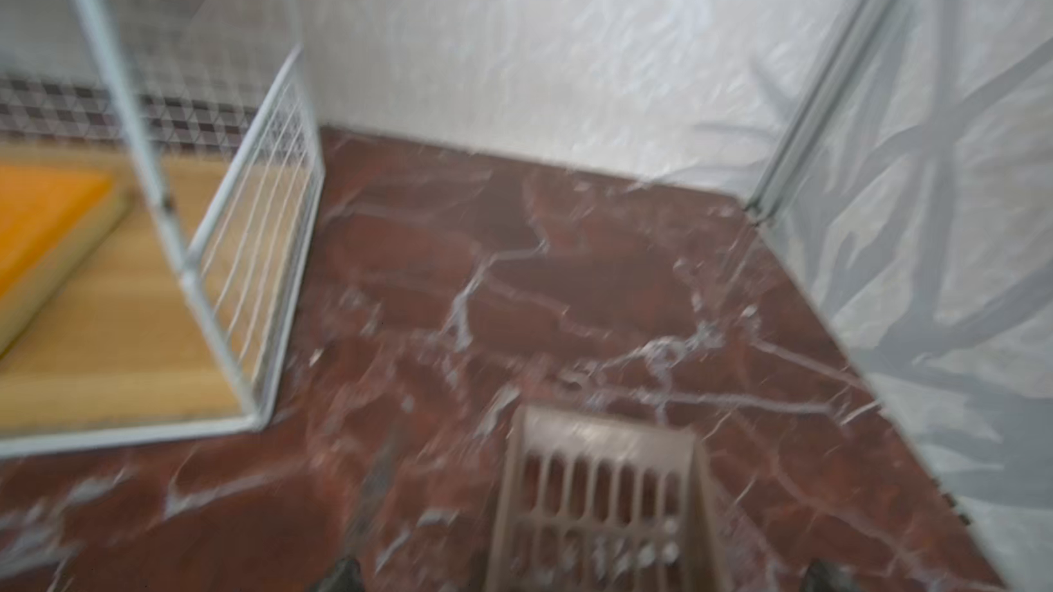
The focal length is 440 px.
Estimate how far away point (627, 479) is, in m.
0.197
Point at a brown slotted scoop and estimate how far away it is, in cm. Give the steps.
Position in the image: (610, 542)
Edge pixels: (488, 558), (722, 558)
Size in pixels = 722 - 488 = 234 px
Actual size: about 8.8 cm
Distance = focal length * actual size / size in pixels = 440 * 8.8 / 234 = 16.5 cm
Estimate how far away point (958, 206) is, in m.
0.324
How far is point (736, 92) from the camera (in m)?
0.438
